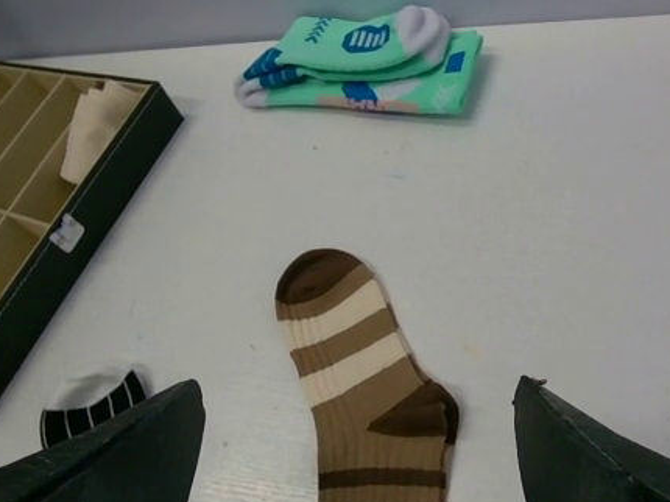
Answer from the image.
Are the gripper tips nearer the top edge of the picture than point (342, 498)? Yes.
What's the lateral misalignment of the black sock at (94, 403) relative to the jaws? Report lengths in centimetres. 21.6 cm left.
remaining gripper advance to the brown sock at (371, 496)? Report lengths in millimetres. 80 mm.
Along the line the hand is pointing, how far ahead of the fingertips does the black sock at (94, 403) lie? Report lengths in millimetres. 171 mm.
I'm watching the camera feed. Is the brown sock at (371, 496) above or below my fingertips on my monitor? Below.
